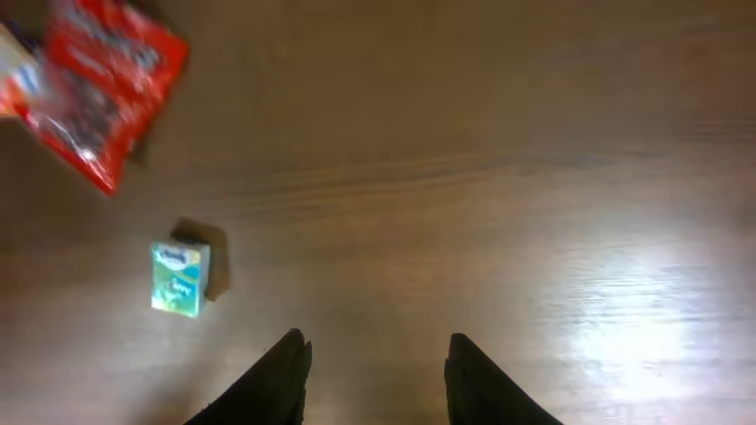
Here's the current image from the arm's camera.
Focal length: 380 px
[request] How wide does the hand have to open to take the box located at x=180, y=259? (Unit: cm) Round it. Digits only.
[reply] 5
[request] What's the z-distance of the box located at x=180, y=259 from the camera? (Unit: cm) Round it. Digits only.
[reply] 38
